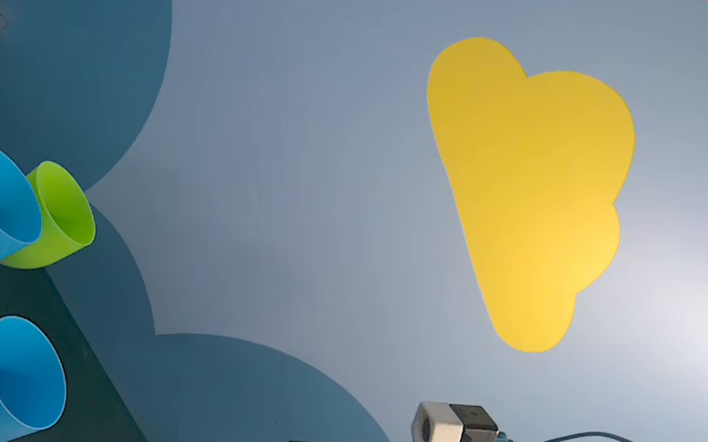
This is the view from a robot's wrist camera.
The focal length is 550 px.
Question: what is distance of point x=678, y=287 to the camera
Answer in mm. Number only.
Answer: 780

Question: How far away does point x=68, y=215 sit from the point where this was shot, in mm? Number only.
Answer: 526

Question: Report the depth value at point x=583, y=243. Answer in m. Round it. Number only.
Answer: 0.76

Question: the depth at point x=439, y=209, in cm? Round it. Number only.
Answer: 75

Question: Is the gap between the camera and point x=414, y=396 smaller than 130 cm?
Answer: Yes

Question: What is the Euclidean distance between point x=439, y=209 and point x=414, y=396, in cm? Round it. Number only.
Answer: 24

